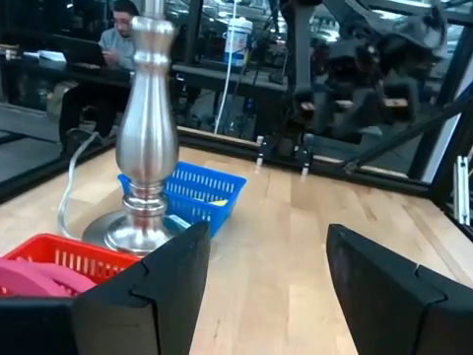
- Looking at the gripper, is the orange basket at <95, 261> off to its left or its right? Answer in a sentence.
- For alignment with the orange basket at <95, 261>, the direction of travel is left.
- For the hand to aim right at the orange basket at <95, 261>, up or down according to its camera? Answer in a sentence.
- To be aimed dead at the orange basket at <95, 261>, I should move in my camera view down.
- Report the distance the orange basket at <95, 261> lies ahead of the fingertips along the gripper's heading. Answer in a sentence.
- Only counting the approach direction, the orange basket at <95, 261> is forward of the fingertip plane by 14.1 centimetres.
